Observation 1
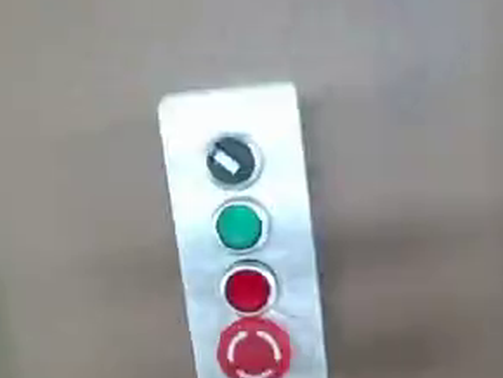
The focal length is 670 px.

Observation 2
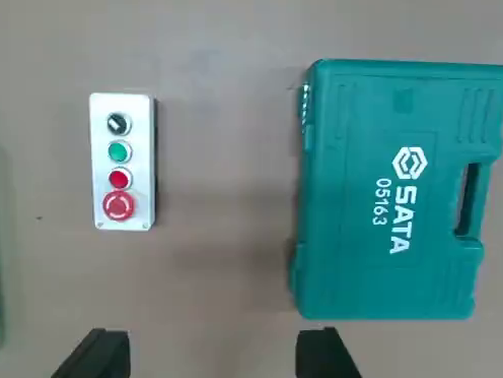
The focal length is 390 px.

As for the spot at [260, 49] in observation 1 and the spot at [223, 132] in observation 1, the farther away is the spot at [260, 49] in observation 1.
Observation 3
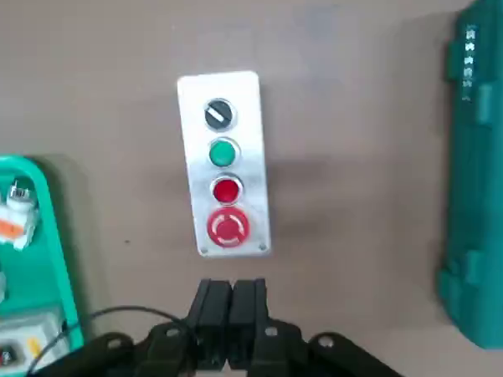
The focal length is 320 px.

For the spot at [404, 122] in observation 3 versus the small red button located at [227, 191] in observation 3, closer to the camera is the small red button located at [227, 191] in observation 3.
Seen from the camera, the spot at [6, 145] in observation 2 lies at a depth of 53.6cm.
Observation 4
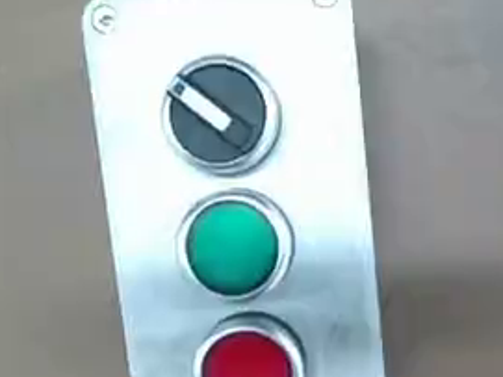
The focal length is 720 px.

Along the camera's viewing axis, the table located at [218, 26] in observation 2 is 52.7cm out.
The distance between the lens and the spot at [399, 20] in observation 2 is 54.1cm.
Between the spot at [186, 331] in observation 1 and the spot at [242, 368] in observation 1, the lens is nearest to the spot at [242, 368] in observation 1.
